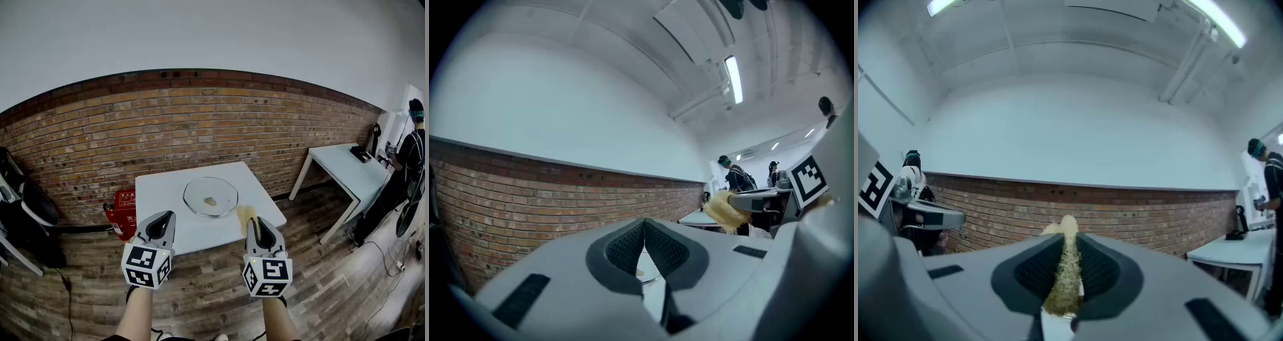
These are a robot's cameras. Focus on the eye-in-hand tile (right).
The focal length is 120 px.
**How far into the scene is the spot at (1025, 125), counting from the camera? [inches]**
42.2

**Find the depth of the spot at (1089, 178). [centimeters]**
89.2

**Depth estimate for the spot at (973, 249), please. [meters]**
0.752

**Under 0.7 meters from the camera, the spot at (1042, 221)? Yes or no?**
no

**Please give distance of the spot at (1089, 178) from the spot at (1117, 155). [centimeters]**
33.4

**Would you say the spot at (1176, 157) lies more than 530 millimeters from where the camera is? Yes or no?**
yes

